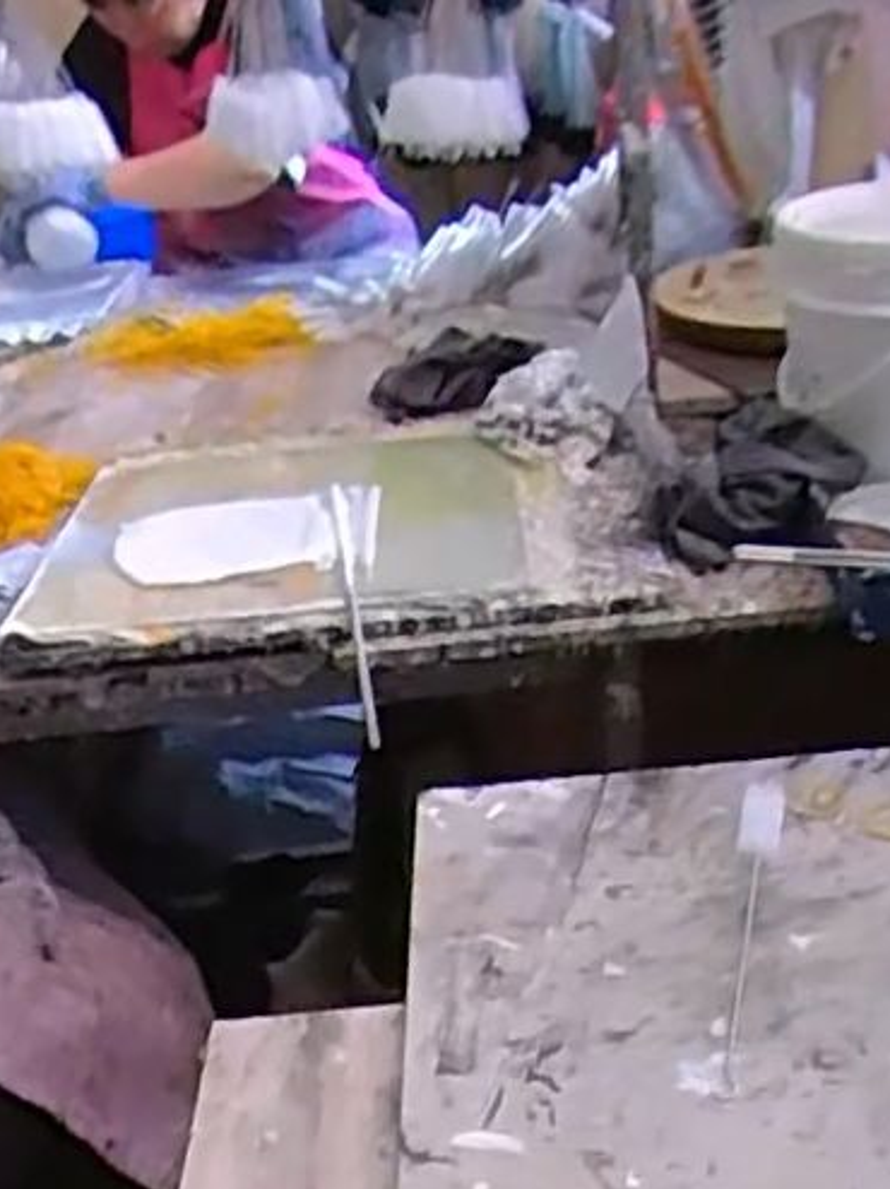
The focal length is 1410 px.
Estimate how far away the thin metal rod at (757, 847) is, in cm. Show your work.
Opposite edges: (775, 780), (724, 1089)
Actual span: about 13.7 cm
Apparent span = sqrt((775 - 724)^2 + (1089 - 780)^2) = 313 px
Depth = focal length * actual span / apparent span = 1410 * 13.7 / 313 = 61.7 cm
